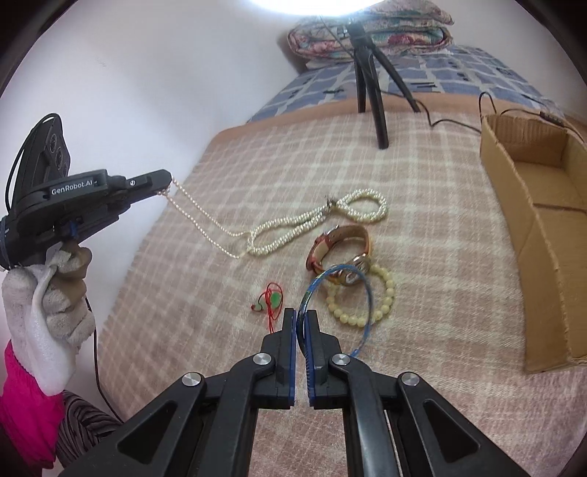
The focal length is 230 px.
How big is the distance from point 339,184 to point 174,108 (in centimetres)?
51.8

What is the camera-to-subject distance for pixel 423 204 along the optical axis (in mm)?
203

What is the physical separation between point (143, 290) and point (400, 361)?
16.27 inches

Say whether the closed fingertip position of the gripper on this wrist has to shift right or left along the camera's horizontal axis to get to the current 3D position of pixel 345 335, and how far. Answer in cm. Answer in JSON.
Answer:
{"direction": "right", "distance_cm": 3.9}

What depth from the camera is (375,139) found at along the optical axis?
0.29 metres

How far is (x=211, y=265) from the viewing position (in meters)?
0.29

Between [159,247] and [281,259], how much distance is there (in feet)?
0.97

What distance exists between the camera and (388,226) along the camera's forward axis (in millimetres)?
209

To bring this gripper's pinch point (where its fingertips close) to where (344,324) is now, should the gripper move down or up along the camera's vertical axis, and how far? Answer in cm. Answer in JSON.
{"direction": "down", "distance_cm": 2.1}

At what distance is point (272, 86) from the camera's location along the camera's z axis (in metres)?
0.73

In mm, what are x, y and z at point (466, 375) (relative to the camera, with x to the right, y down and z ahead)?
(126, 89, 112)

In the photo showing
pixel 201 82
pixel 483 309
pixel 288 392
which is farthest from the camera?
pixel 201 82

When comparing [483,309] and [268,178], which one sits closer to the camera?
[483,309]

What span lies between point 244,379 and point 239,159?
45.7 cm

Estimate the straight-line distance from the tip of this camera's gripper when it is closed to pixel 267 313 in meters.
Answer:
0.10

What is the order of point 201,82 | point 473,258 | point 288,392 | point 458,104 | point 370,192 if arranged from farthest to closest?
point 201,82
point 458,104
point 370,192
point 473,258
point 288,392

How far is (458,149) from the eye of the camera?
218 millimetres

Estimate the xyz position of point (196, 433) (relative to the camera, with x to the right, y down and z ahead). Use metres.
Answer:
(-0.029, 0.052, 0.046)

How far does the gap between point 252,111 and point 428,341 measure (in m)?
0.84

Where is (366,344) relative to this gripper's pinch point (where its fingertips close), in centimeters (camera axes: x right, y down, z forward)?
(5.5, 3.4, 3.3)

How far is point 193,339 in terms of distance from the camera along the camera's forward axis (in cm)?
24.0

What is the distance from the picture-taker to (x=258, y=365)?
7.2 cm

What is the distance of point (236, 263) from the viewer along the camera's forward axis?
272 millimetres

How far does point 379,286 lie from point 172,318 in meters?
0.27

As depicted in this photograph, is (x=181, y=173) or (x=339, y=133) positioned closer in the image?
(x=339, y=133)

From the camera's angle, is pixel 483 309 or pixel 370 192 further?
pixel 370 192

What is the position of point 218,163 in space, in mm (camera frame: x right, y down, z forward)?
(-179, -213, 475)
